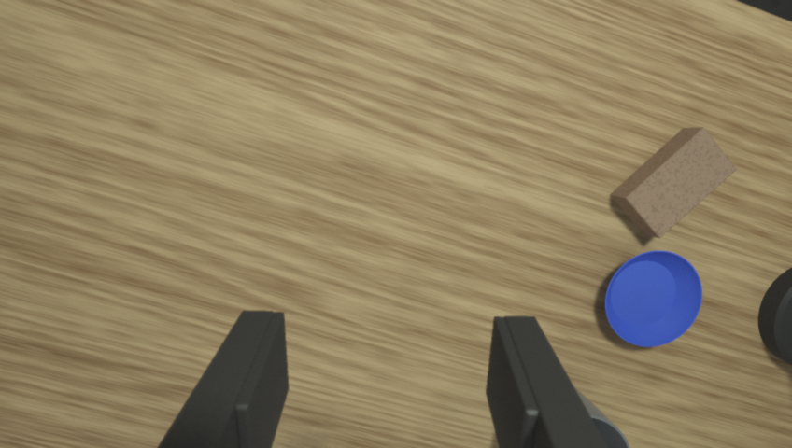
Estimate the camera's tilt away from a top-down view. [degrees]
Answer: 10
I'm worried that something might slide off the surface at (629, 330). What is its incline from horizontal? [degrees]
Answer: 52
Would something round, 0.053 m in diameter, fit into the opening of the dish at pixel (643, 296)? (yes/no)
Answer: Yes.
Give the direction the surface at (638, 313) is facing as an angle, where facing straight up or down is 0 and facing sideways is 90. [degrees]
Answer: 0
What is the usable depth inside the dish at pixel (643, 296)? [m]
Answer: 0.015
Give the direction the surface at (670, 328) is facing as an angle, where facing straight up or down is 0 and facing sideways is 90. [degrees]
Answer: 53
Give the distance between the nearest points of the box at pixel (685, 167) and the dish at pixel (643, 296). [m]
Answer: 0.010
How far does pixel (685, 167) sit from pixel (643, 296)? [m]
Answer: 0.106
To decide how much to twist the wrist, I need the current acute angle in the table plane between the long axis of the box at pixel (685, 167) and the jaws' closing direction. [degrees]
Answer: 45
